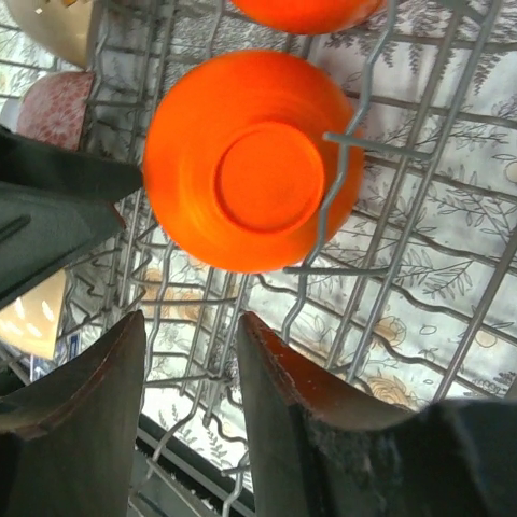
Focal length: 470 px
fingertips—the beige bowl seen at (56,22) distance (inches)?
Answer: Roughly 9 inches
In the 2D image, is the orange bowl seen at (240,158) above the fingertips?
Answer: Yes
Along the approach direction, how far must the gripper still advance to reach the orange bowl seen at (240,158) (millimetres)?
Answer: Roughly 74 millimetres
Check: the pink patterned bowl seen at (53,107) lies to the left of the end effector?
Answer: Yes
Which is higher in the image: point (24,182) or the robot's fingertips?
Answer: Point (24,182)
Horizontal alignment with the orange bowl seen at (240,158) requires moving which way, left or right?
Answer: Right
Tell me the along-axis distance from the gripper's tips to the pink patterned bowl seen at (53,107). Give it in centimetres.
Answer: Roughly 18 centimetres
